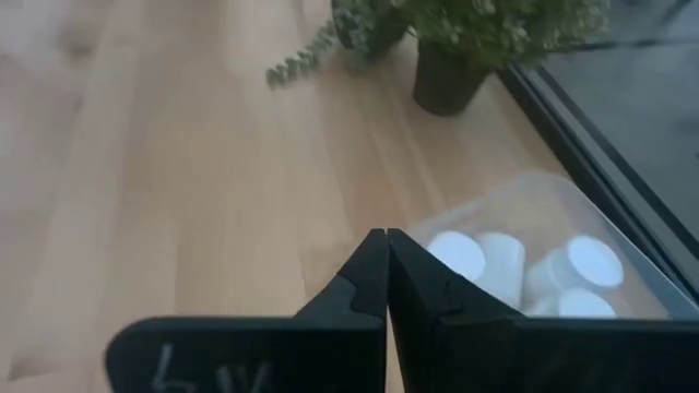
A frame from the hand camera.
(1) Work out how far point x=556, y=265 is from point x=116, y=114. [cm] A rough figure will do. Write numbers in words.
Solution: Forty-one centimetres.
(2) Checking: how far is point x=556, y=265 from my camera right now (cm)? A rough figure will do. Write numbers in words.
Solution: Twenty-three centimetres.
(3) depth from camera for point x=116, y=114
[cm] A rough figure will do. Write numbers in words.
Solution: Thirty-five centimetres.
(4) what's the gap in depth from point x=565, y=260 to point x=55, y=203
[cm] A rough figure will do. Write numbers in words.
Solution: Six centimetres.
